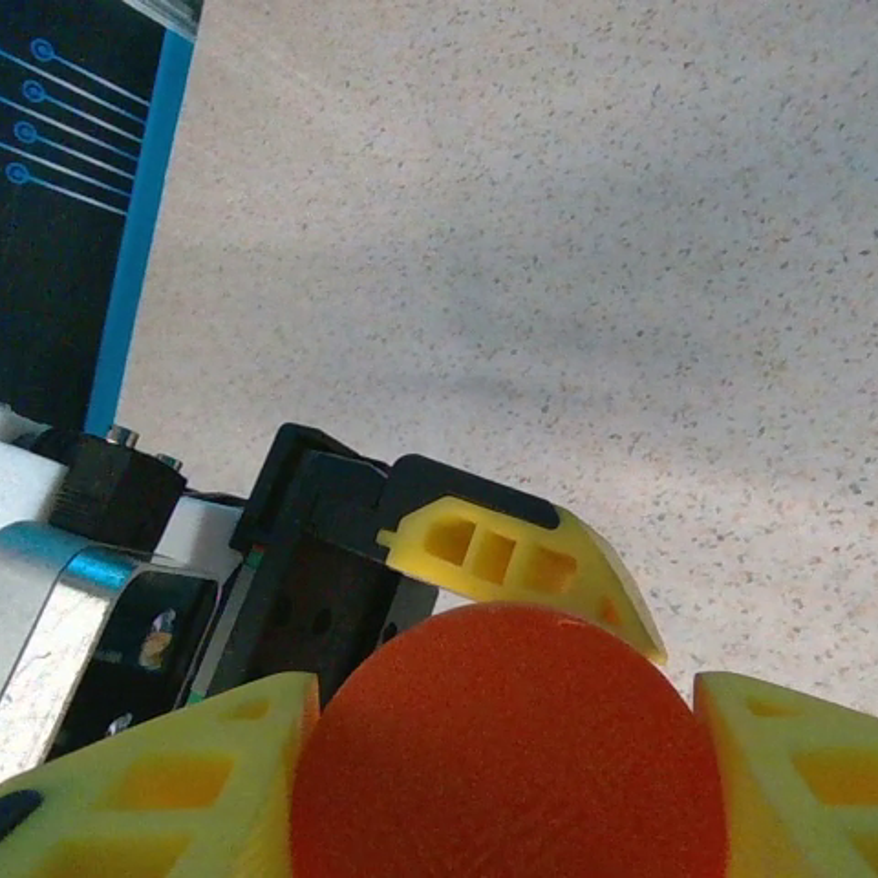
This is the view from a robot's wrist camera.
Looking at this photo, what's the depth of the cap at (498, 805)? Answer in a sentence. The camera is 79mm from the cap at (498, 805).
